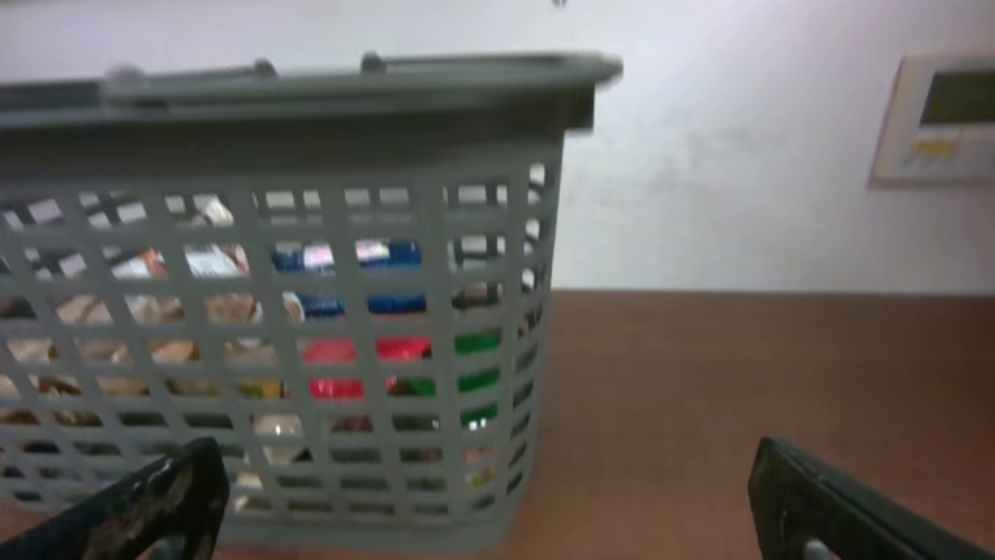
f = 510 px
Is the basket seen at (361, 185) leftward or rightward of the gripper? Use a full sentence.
Aligning the TCP with the basket requires a shift to the left.
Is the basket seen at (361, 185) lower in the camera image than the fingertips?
No.
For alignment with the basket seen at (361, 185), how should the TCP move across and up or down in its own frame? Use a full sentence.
To center the basket seen at (361, 185) on the tool axis, the gripper moves 49 mm to the left and 25 mm up.
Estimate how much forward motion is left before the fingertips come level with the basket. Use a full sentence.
The fingertips would come level with the basket after a forward move of 111 mm.
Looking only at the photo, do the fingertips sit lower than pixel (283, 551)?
No.
